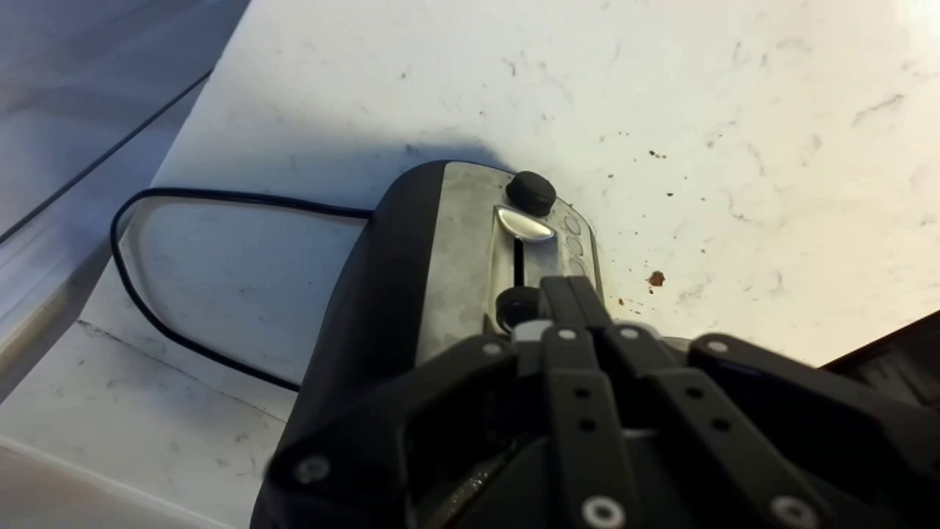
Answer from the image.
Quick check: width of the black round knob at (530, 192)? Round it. 3 centimeters
